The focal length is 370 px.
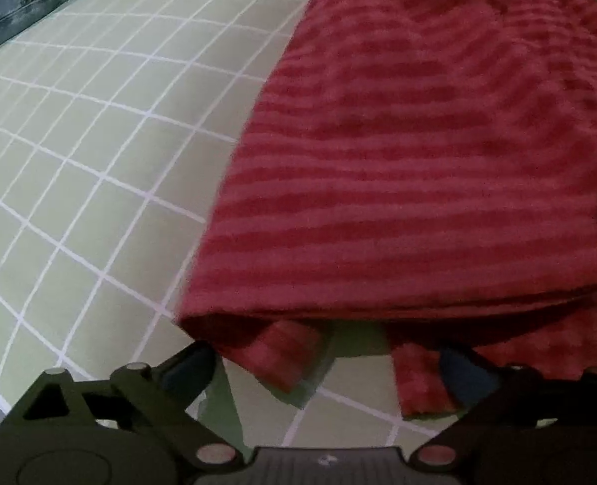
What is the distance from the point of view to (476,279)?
107 mm

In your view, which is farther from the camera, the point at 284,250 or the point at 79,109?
the point at 79,109

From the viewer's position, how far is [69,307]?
14.6cm

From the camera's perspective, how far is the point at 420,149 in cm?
14.4

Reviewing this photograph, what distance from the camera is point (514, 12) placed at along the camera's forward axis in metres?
0.196

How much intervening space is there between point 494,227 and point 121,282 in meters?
0.149

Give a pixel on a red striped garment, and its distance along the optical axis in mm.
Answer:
(452,154), 142 mm

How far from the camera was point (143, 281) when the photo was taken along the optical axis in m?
0.148

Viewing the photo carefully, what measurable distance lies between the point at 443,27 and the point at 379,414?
0.660 ft

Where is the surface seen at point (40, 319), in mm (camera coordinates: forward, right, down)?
(145, -126, 34)

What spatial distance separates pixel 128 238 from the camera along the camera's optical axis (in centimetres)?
15.6

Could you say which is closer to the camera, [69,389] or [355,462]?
[355,462]

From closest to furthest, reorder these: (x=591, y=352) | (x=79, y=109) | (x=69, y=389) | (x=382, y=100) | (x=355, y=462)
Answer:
(x=355, y=462) → (x=69, y=389) → (x=591, y=352) → (x=382, y=100) → (x=79, y=109)

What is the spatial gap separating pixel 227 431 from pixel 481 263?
0.350ft

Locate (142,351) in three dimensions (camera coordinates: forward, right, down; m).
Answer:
(0.136, -0.064, 0.042)

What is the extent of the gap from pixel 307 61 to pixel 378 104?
4.7 centimetres

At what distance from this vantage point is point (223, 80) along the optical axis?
0.621 feet

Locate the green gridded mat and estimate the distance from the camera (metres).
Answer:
(76,118), 0.194 metres

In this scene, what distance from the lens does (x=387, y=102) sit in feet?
0.499
